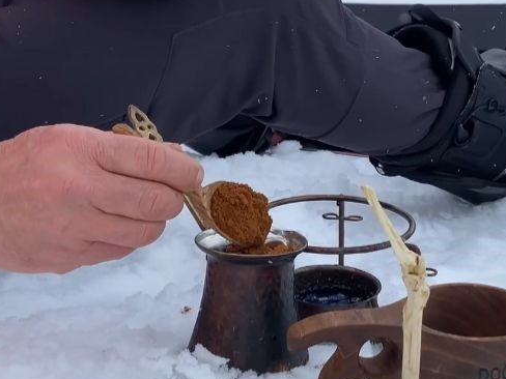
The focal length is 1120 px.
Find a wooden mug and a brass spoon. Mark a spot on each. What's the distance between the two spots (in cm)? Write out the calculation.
Wooden mug: at (452, 355), depth ~ 65.3 cm
Brass spoon: at (189, 197), depth ~ 67.5 cm
Offset in the image plane ~ 18.1 cm
Depth offset = 67.5 - 65.3 = 2.2 cm
Straight-line distance = sqrt(offset in the image plane**2 + depth offset**2) = sqrt(18.1**2 + 2.2**2) = 18.2 cm
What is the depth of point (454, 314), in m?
0.74
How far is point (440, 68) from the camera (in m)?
0.96
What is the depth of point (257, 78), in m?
0.83
